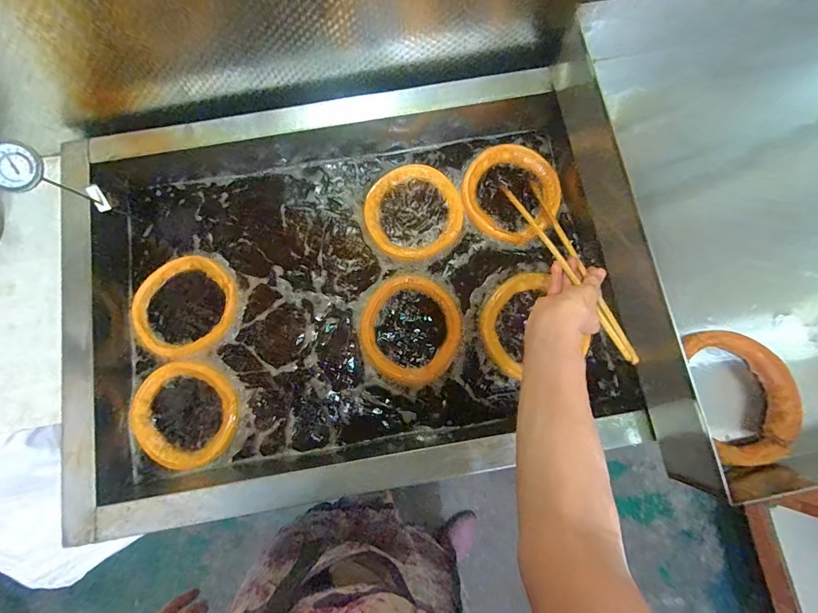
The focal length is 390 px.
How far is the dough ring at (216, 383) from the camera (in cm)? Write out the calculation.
Opposite edges: (128, 415), (238, 415)
Actual span ≈ 16.6 cm
Apparent span = 238 − 128 = 110 px
Depth = focal length × actual span / apparent span = 390 × 16.6 / 110 = 58.9 cm
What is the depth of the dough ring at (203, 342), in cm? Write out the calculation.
Opposite edges: (130, 307), (238, 307)
Actual span ≈ 17.2 cm
Apparent span = 238 − 130 = 108 px
Depth = focal length × actual span / apparent span = 390 × 17.2 / 108 = 62.1 cm
